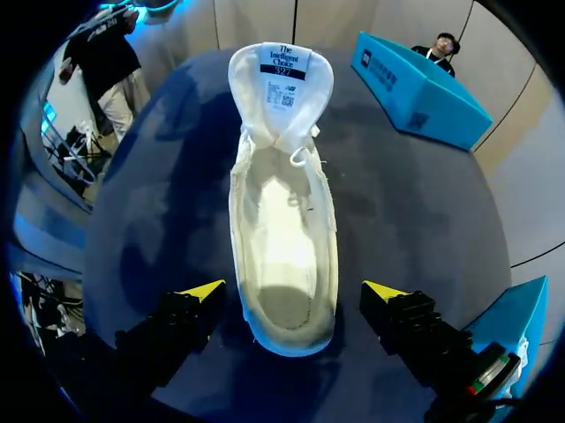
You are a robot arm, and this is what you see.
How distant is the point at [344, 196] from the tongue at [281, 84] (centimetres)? roughly 16.7 cm
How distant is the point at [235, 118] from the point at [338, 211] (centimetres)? roughly 24.8 cm
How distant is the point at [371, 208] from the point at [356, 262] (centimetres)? roughly 7.9 cm
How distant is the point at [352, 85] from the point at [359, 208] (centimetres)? roughly 36.6 cm
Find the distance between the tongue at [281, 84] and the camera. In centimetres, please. roughly 11.8 cm
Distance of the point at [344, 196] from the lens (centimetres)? roughly 24.4 cm
